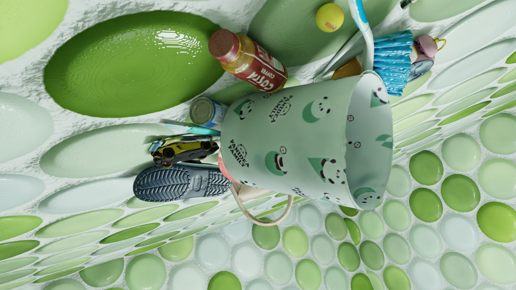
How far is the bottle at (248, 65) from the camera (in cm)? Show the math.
Edge pixels: (211, 35), (282, 88)
Physical size parallel to the image plane ≈ 13.4 cm
Size in pixels = √((282 - 211)² + (88 - 35)²) = 89 px
Focal length ≈ 370 px
Depth = focal length · physical size / size in pixels = 370 · 13.4 / 89 = 55.7 cm
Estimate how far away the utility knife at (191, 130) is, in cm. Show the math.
Edge pixels: (163, 126), (220, 133)
Physical size parallel to the image plane ≈ 12.3 cm
Size in pixels = √((220 - 163)² + (133 - 126)²) = 57 px
Depth = focal length · physical size / size in pixels = 370 · 12.3 / 57 = 79.8 cm
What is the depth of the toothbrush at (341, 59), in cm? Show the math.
Edge pixels: (361, 32), (313, 82)
Physical size parallel to the image plane ≈ 13.1 cm
Size in pixels = √((361 - 313)² + (82 - 32)²) = 69 px
Depth = focal length · physical size / size in pixels = 370 · 13.1 / 69 = 70.2 cm
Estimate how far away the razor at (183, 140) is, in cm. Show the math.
Edge pixels: (148, 149), (219, 136)
Physical size parallel to the image plane ≈ 15.7 cm
Size in pixels = √((219 - 148)² + (149 - 136)²) = 72 px
Depth = focal length · physical size / size in pixels = 370 · 15.7 / 72 = 80.7 cm
